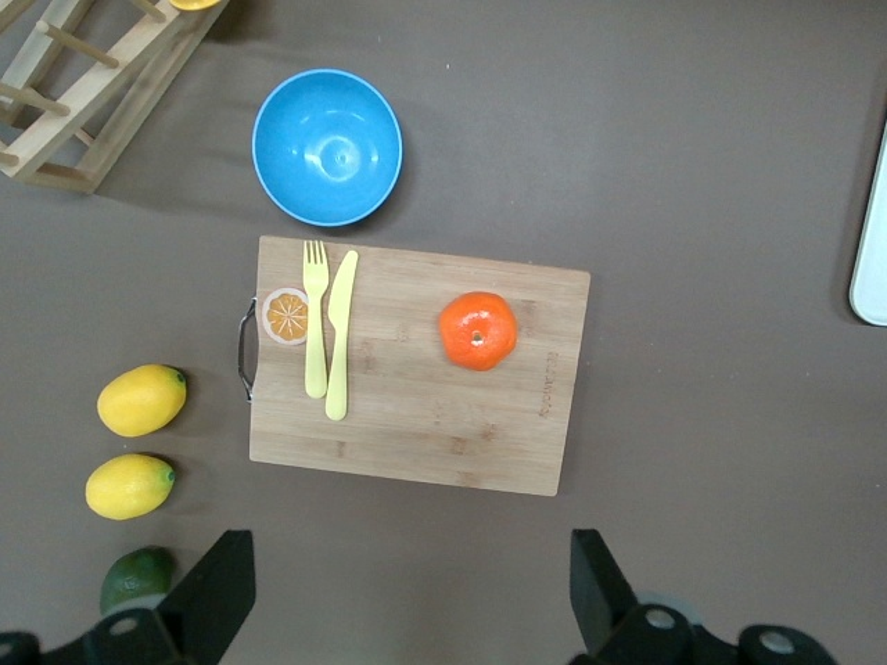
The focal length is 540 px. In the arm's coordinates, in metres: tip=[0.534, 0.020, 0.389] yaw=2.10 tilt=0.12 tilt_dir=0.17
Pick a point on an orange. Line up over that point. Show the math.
Orange: pixel (478, 324)
Where the gripper would land: (451, 335)
Gap right in the picture ≈ 0.024 m
Gap up in the picture ≈ 0.010 m
Picture right, in the arm's axes = (cos(yaw), sin(yaw)) = (cos(2.10), sin(2.10)) = (-0.505, 0.863)
Picture up, in the arm's axes = (-sin(yaw), cos(yaw)) = (-0.863, -0.505)
Move = gap right * picture right + gap up * picture up = 0.024 * (-0.505, 0.863) + 0.010 * (-0.863, -0.505) = (-0.021, 0.016) m
New position = tip + move = (0.534, 0.020) + (-0.021, 0.016) = (0.513, 0.036) m
Distance to move = sqrt((-0.021)^2 + 0.016^2) = 0.026 m
Lined up before the move (within 0.02 m)? 0.026 >= 0.02, so no
